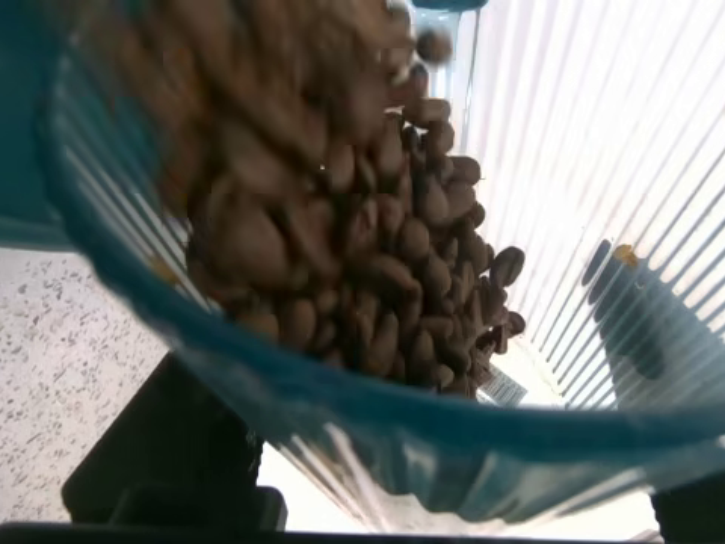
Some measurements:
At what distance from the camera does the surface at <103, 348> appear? Looks like 0.254 m.
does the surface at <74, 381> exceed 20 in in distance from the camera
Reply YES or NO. NO
